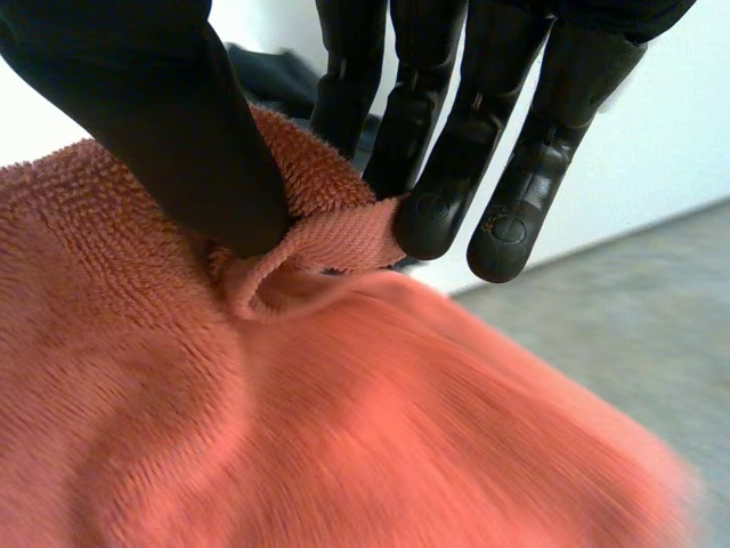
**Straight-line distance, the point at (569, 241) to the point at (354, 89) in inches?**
About 31.0 inches apart.

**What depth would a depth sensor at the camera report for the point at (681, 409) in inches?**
It's about 23.8 inches away.

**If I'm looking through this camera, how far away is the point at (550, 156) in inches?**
4.4 inches from the camera.

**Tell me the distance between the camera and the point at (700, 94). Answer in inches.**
Estimated at 25.1 inches.

